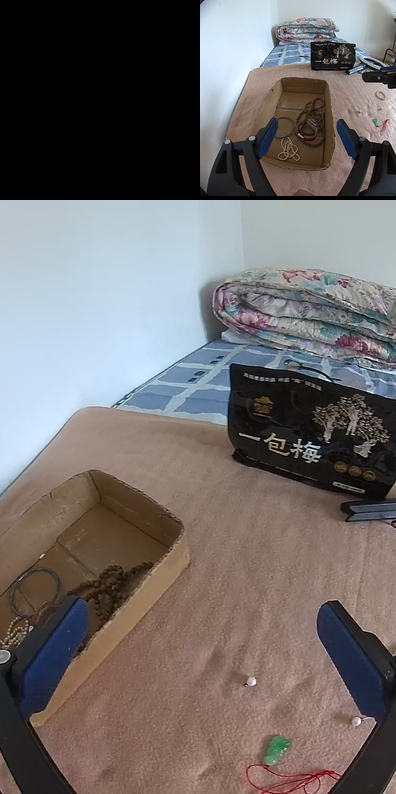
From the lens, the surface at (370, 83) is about 13.9 inches away.
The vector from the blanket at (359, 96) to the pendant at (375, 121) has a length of 4.7 inches.
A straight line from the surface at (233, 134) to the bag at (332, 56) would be 20.6 inches long.
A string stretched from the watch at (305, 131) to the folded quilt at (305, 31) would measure 40.7 inches.
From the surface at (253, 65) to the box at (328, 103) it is 20.1 inches.
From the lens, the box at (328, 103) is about 9.4 inches away.
